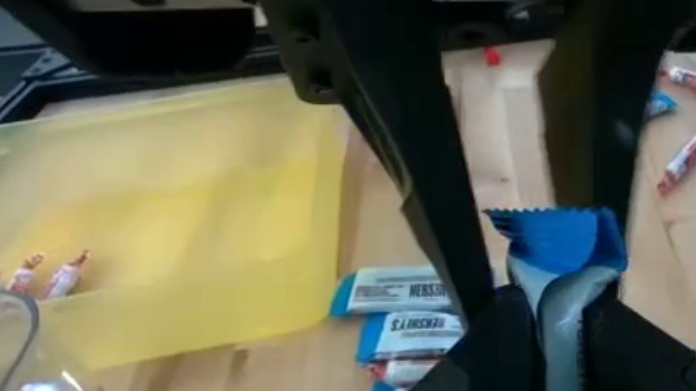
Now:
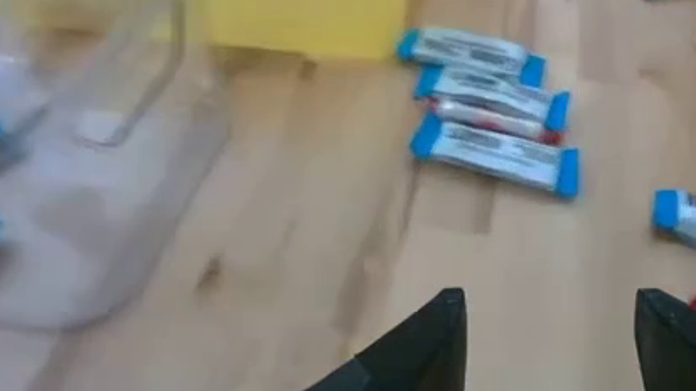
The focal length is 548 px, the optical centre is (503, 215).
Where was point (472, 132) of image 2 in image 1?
out of view
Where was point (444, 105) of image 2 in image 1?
[390, 369]
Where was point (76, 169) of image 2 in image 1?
out of view
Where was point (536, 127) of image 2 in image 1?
hidden
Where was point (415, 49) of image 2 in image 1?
[350, 303]
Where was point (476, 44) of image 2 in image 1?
[413, 278]
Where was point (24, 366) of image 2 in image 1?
out of view
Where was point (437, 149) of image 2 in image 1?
out of view
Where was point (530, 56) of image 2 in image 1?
hidden
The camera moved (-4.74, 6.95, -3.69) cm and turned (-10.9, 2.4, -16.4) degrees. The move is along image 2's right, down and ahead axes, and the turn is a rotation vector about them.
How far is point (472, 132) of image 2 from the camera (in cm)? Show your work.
Same point in image 1: out of view, so can't triangulate
Depth ≈ 31.2 cm
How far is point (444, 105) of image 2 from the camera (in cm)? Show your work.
Same point in image 1: (390, 369)
Lens distortion: small
With the camera's turn undone = (390, 369) rotated by (10.9, -2.4, 16.4) degrees = (346, 223)
Parallax in y = 223 − 105 = 118 px
Pixels from centre = 223 − 215 = 8 px
Depth = (focal length × move down − pixels from centre × move ahead) ÷ parallax = (548 × 6.95 − 8 × (-3.69)) ÷ 118 = (3808.6 − (-29.52)) ÷ 118 = 3838.12 ÷ 118 = 32.5 cm
